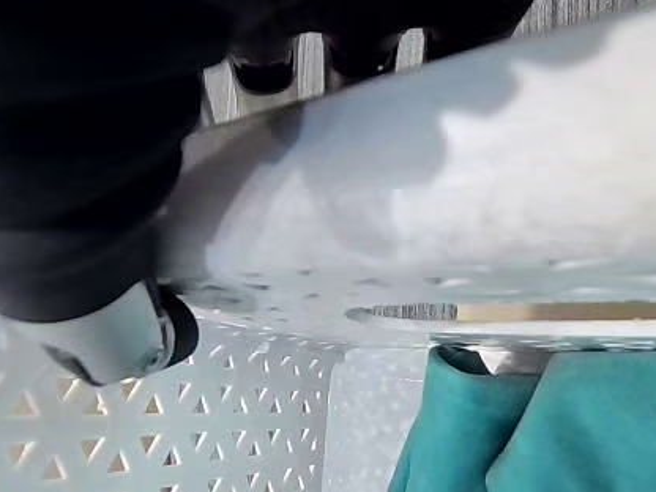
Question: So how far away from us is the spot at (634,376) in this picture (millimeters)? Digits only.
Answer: 148

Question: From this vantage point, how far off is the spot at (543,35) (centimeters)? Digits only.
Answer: 5.5

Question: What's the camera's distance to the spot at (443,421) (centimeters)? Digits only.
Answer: 16.4

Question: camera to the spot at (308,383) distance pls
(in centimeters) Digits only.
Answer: 22.5

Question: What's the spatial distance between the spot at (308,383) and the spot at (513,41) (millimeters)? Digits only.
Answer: 193

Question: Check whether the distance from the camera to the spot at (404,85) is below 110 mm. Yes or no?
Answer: yes

